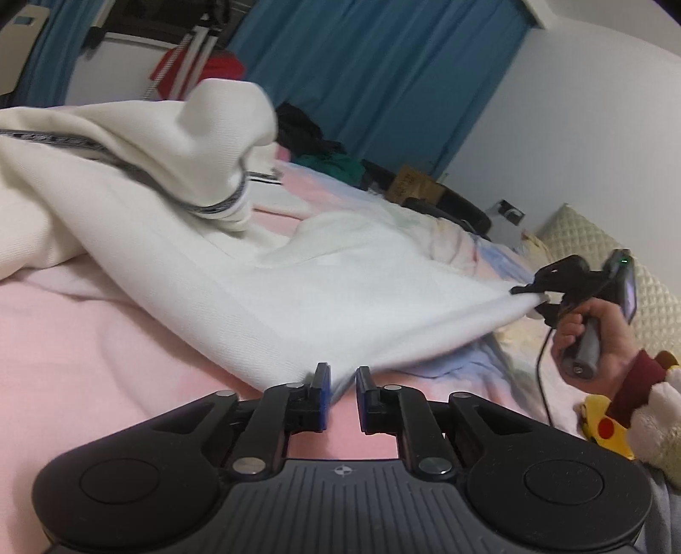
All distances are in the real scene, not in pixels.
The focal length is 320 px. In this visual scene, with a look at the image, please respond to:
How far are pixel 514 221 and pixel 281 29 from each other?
1735 millimetres

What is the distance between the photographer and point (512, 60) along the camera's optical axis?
68.91 inches

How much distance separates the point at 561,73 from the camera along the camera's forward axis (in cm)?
146.0

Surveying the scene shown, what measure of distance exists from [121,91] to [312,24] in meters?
1.018

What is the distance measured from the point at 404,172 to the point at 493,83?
121.6 centimetres

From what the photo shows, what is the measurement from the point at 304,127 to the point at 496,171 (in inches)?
53.81

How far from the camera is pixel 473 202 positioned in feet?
6.740

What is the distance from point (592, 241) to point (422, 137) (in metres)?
1.281

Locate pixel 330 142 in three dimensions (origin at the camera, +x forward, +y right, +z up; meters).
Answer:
(1.456, -0.066, 0.761)

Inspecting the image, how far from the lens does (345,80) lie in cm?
145.6

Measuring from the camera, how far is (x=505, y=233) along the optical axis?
72.96 inches

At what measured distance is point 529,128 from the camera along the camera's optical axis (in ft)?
5.634

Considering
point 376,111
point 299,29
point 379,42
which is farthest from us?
point 376,111

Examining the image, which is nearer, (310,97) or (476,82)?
(310,97)

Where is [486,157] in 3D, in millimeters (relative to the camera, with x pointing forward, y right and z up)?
(1991, 1032, 999)

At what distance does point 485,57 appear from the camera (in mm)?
1672

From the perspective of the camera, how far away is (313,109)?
1.503 meters

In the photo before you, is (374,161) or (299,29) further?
(374,161)

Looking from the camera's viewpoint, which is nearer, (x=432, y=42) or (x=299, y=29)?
(x=299, y=29)

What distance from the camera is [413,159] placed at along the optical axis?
2.007 metres

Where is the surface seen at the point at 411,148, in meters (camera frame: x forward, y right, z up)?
(1.947, 0.454, 0.985)

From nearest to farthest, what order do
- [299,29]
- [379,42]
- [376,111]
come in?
1. [299,29]
2. [379,42]
3. [376,111]

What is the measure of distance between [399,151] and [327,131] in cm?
54.3
